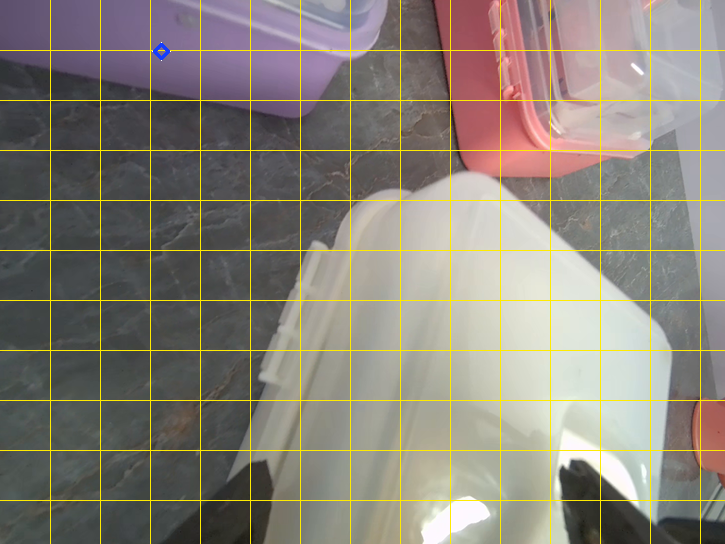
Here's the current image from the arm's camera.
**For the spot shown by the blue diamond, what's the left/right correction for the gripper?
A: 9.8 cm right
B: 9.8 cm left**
B

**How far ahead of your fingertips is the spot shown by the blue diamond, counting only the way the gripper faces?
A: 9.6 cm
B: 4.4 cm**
A

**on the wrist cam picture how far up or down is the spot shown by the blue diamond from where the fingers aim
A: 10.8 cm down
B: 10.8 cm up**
B

